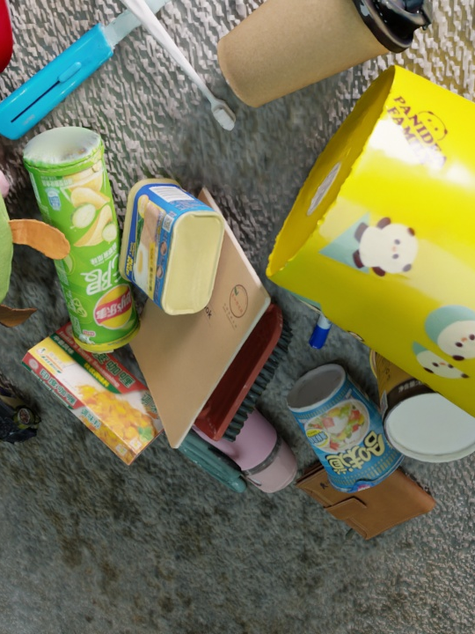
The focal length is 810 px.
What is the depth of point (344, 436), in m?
0.799
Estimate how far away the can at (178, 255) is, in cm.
72.1
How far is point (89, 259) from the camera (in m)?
0.727
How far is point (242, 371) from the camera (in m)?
0.771
